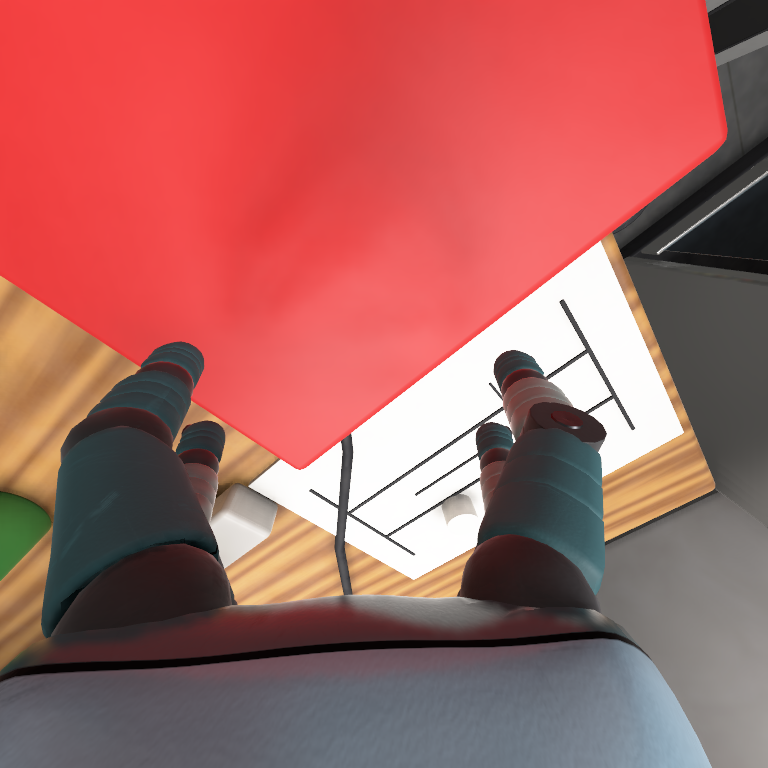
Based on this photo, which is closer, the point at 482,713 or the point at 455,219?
the point at 482,713

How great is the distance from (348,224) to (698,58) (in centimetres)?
17.7

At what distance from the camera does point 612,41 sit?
0.423ft

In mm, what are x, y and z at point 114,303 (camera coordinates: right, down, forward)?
(-155, -46, 167)

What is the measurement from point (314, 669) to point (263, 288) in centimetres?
17.6

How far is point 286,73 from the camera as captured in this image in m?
0.126

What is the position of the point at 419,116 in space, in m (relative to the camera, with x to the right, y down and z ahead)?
(0.017, -0.126, 0.136)

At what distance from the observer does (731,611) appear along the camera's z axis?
145.7 centimetres

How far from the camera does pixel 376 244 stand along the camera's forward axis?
162 mm

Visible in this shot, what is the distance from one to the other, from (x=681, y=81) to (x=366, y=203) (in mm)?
158

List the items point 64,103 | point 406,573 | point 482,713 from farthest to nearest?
point 406,573 → point 64,103 → point 482,713

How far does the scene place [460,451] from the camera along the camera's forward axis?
368 millimetres

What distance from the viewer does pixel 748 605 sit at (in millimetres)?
1435

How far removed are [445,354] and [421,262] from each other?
0.062 meters

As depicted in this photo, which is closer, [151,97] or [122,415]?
[122,415]

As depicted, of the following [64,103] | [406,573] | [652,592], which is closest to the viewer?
[64,103]

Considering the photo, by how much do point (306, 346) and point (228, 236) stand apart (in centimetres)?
7.2

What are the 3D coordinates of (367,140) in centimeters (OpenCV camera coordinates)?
(-0.8, -11.7, 13.9)

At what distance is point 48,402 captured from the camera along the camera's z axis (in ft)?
0.991

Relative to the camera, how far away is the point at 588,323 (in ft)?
0.966

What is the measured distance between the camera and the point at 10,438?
320 millimetres

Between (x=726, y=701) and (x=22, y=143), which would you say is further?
(x=726, y=701)

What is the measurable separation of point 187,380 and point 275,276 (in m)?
0.094
